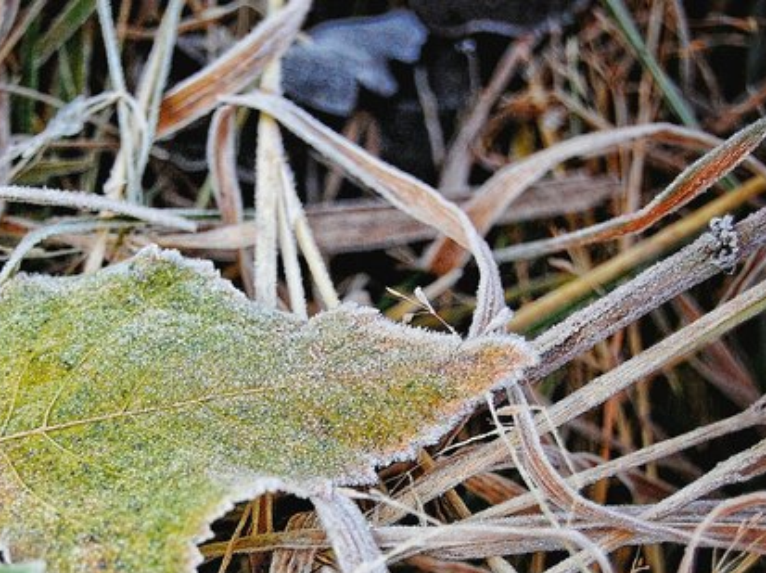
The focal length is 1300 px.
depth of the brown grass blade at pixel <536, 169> approx. 6.4 inches
